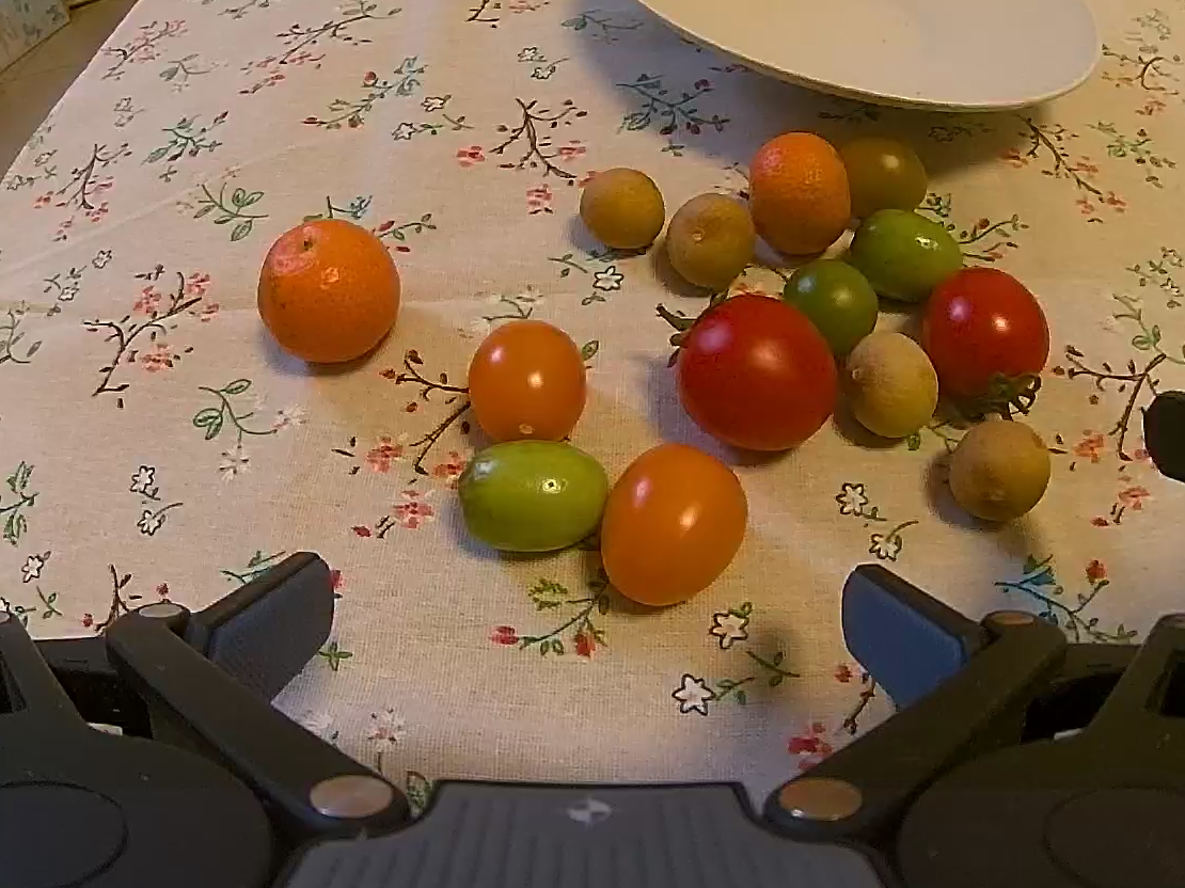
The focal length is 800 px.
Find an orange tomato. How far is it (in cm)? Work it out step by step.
Position in the image: (674, 522)
Edge pixels: (625, 594), (715, 459)
Apparent size = √((715 - 625)² + (594 - 459)²) = 162 px
True size ≈ 3.6 cm
Depth = focal length × true size / apparent size = 800 × 3.6 / 162 = 17.8 cm
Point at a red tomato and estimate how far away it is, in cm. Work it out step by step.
Position in the image: (757, 373)
Edge pixels: (679, 357), (836, 389)
Apparent size = √((836 - 679)² + (389 - 357)²) = 160 px
True size ≈ 3.9 cm
Depth = focal length × true size / apparent size = 800 × 3.9 / 160 = 19.5 cm
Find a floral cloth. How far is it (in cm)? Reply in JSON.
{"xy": [98, 435], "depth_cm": 21.4}
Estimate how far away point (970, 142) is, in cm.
25.9
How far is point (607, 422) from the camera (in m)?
0.209
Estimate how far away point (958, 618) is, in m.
0.102
